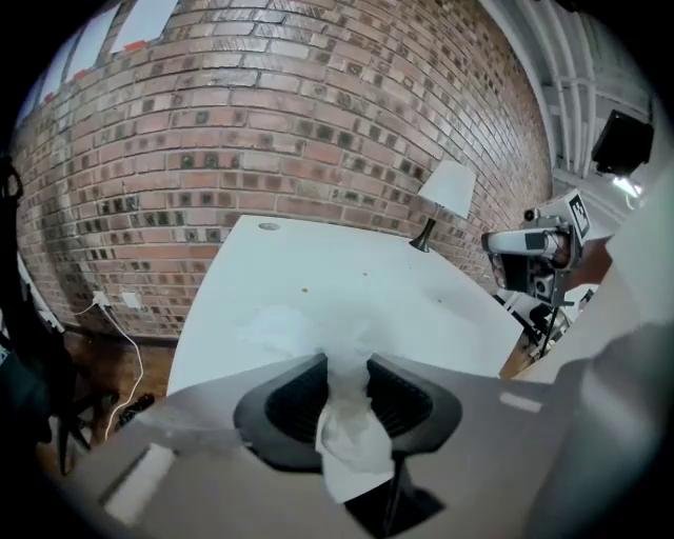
**Find the difference in distance from the camera, the point at <420, 150> versus the point at <405, 318>. Reply in plain English.**
In this image, the point at <420, 150> is behind the point at <405, 318> by roughly 249 millimetres.

**How far off is the point at <420, 150> from the white table seen at <348, 279>? Reply in plain English.**
The actual distance between the white table seen at <348, 279> and the point at <420, 150> is close to 623 millimetres.

**How do the point at <261, 200> and the white table seen at <348, 279> compare, which is closer to the camera? Reply in plain English.**
Out of the point at <261, 200> and the white table seen at <348, 279>, closest to the camera is the white table seen at <348, 279>.

**Taking depth into account, what's the distance between the point at <241, 247> and the point at <357, 246>? Reply in plain English.**
A straight line from the point at <241, 247> to the point at <357, 246> would be 298 millimetres long.

**Are the camera and the point at <330, 294> less than 200 millimetres apart?**
no

**Can you tell how far the point at <451, 259> is from the camera? Reply in plain English.**
The distance from the camera to the point at <451, 259> comes out to 1021 millimetres.

**Say whether the point at <357, 246> sits closer to the lens than the point at <241, 247> does.**
no

